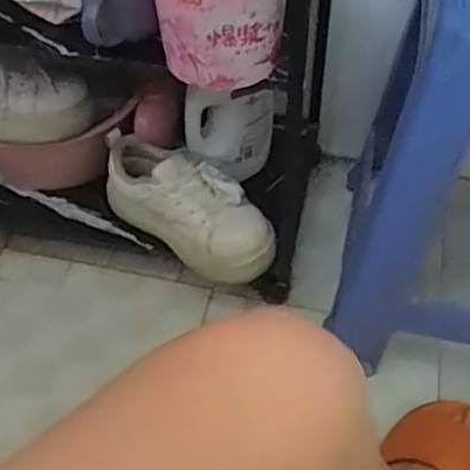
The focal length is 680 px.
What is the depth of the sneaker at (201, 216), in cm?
85.4
